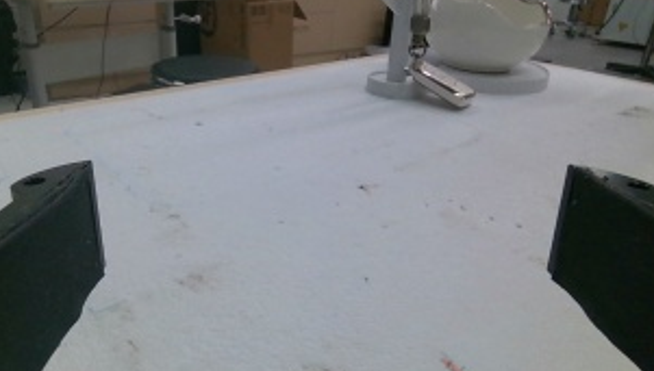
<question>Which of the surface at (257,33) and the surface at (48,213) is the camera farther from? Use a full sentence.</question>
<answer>Of the pair the surface at (257,33) and the surface at (48,213), the one farther out is the surface at (257,33).</answer>
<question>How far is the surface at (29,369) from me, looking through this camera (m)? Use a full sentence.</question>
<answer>The surface at (29,369) lies at roughly 0.06 m from the camera.</answer>
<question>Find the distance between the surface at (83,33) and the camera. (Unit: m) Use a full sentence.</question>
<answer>Relative to the camera, the surface at (83,33) sits at a depth of 1.77 m.</answer>
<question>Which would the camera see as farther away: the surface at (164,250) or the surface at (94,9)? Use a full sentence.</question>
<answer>Between the surface at (164,250) and the surface at (94,9), the object deeper in the scene is the surface at (94,9).</answer>
